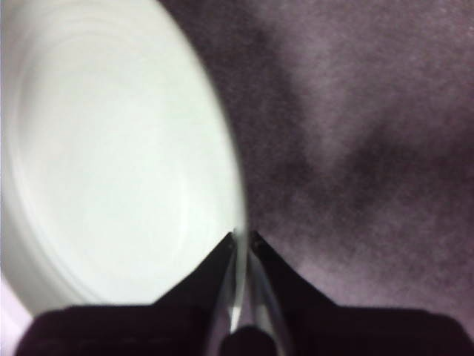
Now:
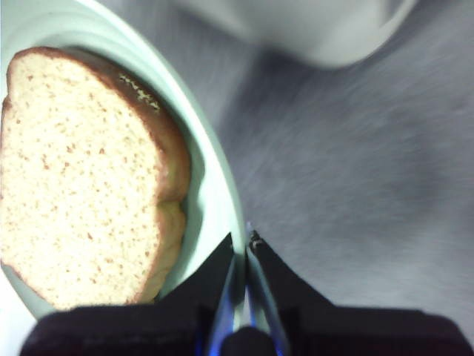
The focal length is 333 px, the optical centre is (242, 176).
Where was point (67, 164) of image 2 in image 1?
out of view
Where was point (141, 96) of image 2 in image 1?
out of view
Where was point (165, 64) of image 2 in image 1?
moved
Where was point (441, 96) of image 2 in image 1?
out of view
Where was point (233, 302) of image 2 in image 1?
on the gripper
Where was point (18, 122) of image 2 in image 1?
out of view
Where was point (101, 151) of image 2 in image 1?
out of view
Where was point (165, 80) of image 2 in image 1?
moved
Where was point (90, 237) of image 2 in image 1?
out of view
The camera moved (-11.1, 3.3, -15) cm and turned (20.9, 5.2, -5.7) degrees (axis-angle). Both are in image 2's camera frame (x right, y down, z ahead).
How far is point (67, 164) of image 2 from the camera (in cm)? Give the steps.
Match in image 1: out of view, so can't triangulate
Estimated depth ≈ 16.1 cm
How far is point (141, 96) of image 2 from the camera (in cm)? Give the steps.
Match in image 1: out of view, so can't triangulate
Estimated depth ≈ 14.4 cm
